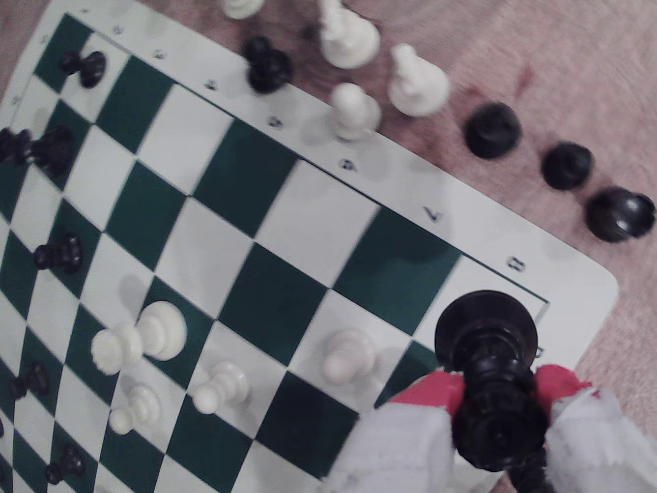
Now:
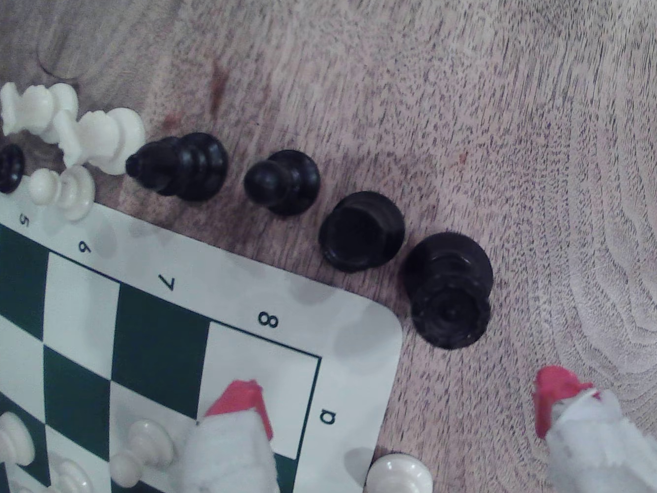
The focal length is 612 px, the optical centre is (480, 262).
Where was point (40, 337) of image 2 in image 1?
[251, 234]
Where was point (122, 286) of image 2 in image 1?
[381, 208]
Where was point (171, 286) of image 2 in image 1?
[434, 218]
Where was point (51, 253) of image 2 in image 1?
[302, 161]
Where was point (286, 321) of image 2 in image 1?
[530, 269]
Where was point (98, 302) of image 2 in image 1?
[345, 216]
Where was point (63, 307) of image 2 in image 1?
[301, 210]
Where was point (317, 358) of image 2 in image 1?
[545, 302]
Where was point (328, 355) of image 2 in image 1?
[554, 302]
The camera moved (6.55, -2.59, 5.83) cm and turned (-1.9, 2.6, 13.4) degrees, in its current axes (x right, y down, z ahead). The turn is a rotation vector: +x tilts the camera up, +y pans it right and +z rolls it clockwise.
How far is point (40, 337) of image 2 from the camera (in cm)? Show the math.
Same point in image 1: (251, 234)
Lens distortion: too large to triangulate
Estimated depth ≈ 16.5 cm
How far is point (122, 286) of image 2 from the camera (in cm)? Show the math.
Same point in image 1: (381, 208)
Lens distortion: too large to triangulate
Estimated depth ≈ 16.5 cm
